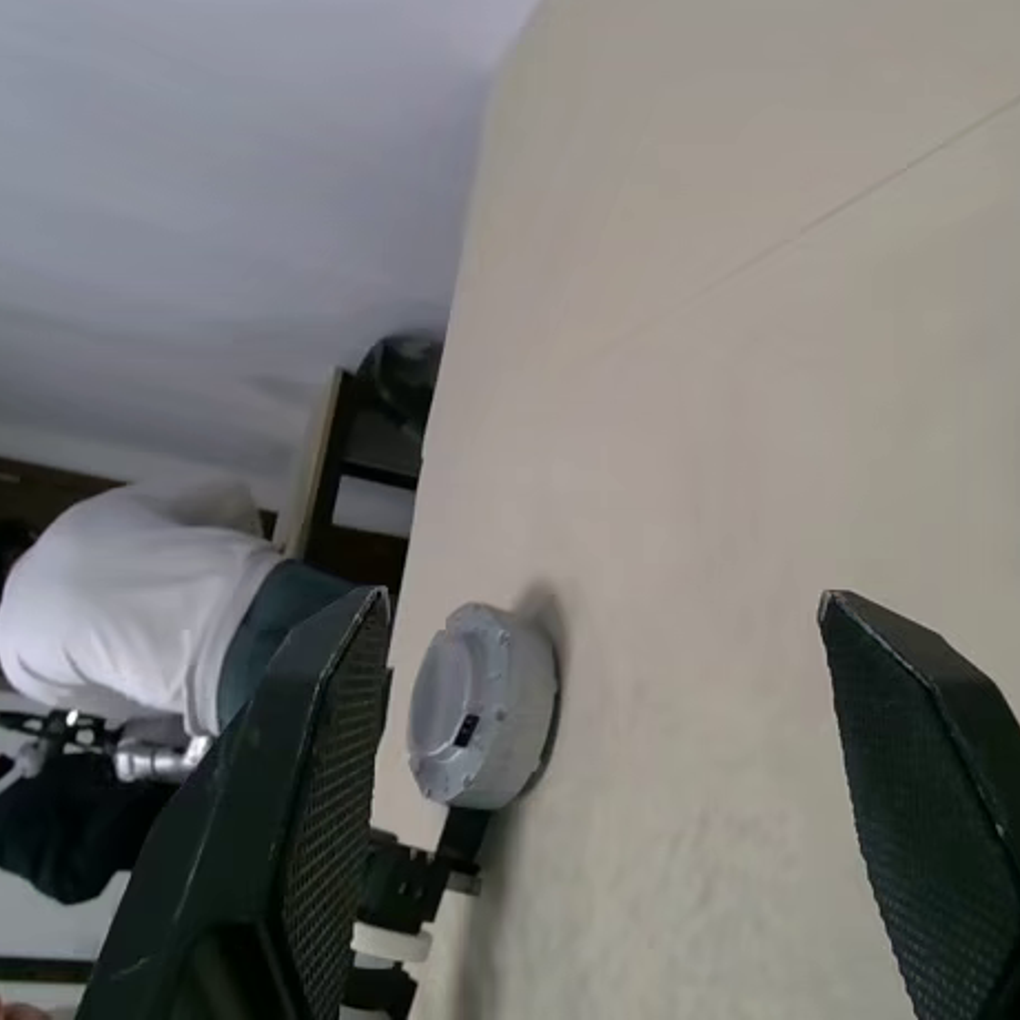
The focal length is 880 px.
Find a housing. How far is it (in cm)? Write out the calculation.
Position in the image: (475, 708)
Edge pixels: (460, 808), (509, 612)
Span in the image = √((509 - 460)² + (808 - 612)²) = 202 px
True span ≈ 8.6 cm
Distance from the camera = focal length × true span / span in the image = 880 × 8.6 / 202 = 37.5 cm
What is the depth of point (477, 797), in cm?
37.1
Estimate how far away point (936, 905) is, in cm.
7.5
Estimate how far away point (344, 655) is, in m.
0.087
